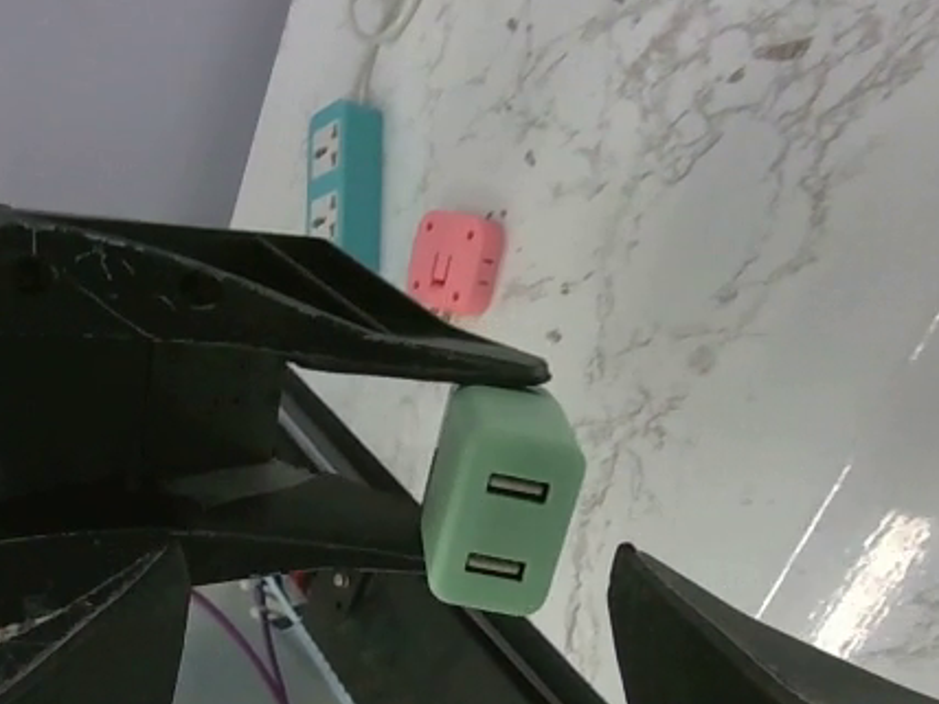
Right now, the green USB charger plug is 3.4 cm from the gripper tips.
